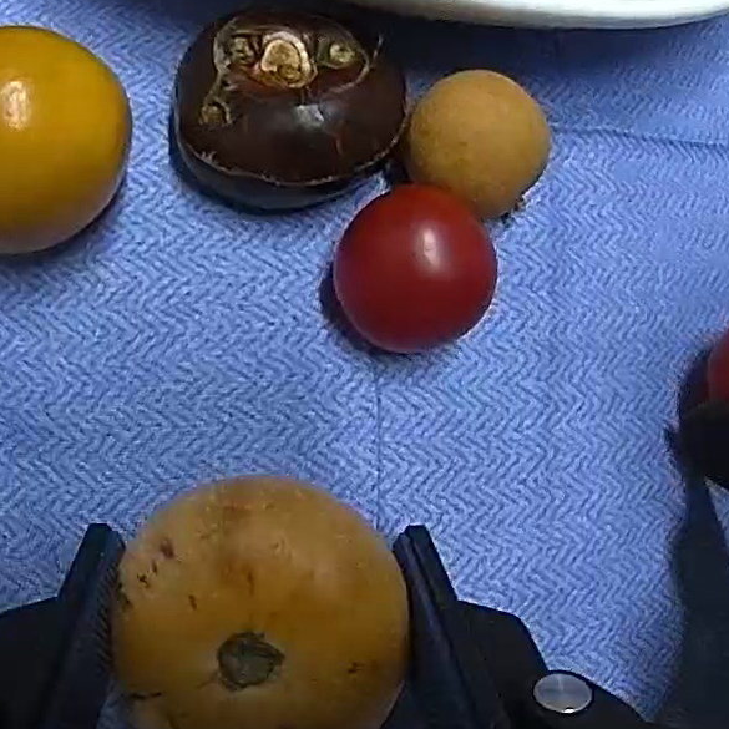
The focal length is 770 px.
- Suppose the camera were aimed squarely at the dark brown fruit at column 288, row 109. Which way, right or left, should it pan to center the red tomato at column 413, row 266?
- right
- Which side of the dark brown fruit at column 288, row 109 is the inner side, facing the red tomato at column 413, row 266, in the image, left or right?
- right
